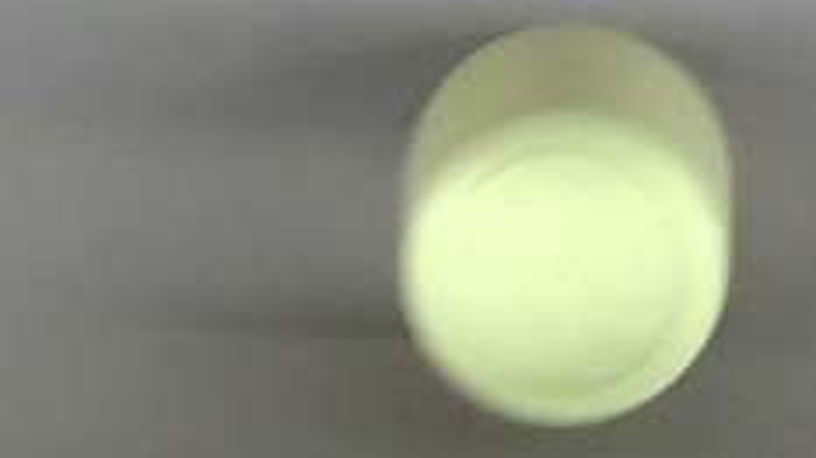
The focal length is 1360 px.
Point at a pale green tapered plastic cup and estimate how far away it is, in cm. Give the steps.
Position in the image: (565, 256)
Edges: (404, 225), (730, 225)
Apparent span = 730 - 404 = 326 px
True span ≈ 5.7 cm
Depth = focal length × true span / apparent span = 1360 × 5.7 / 326 = 23.8 cm
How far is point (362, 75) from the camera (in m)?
0.315
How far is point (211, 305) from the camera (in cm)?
32.0
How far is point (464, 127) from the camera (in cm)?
24.6
